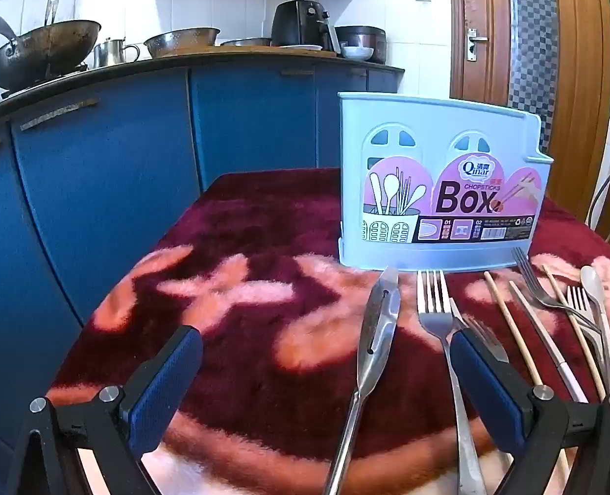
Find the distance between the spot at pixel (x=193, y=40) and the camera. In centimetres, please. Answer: 60.8 cm
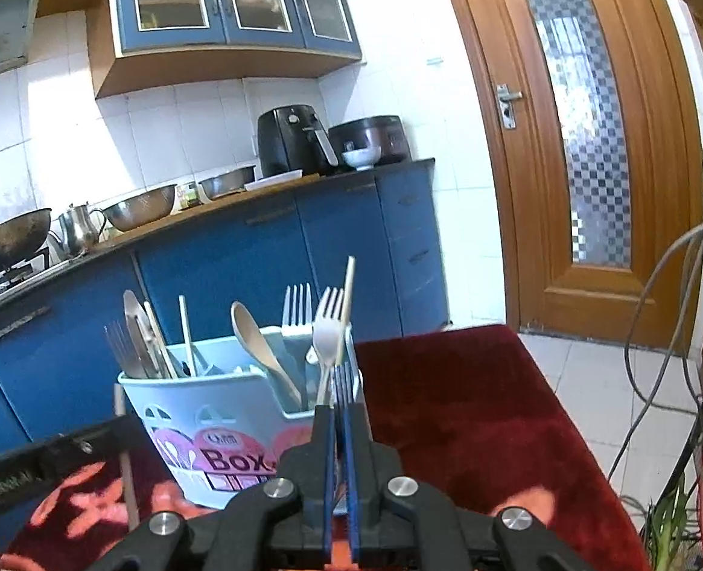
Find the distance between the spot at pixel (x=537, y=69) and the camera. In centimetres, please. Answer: 109.7 cm
